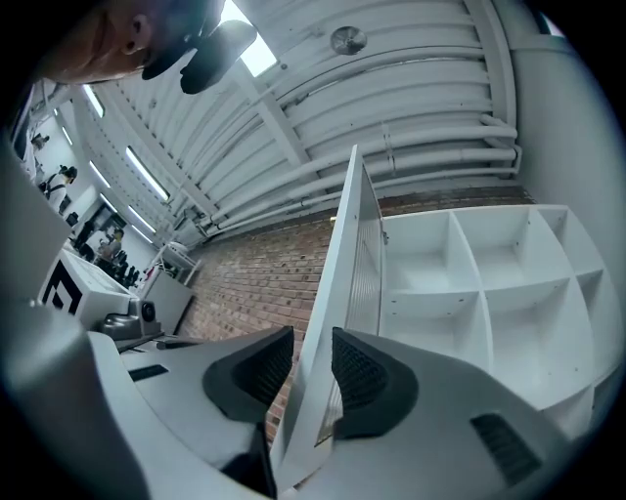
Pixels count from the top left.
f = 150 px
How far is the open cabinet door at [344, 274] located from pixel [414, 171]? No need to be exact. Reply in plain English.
About 1183 millimeters apart.
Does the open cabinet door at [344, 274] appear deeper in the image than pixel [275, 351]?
Yes.
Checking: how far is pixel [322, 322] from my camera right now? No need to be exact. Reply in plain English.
Roughly 116 millimeters.
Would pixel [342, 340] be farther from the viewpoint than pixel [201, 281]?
No.
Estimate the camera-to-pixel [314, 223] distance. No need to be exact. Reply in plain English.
Approximately 1327 millimeters.
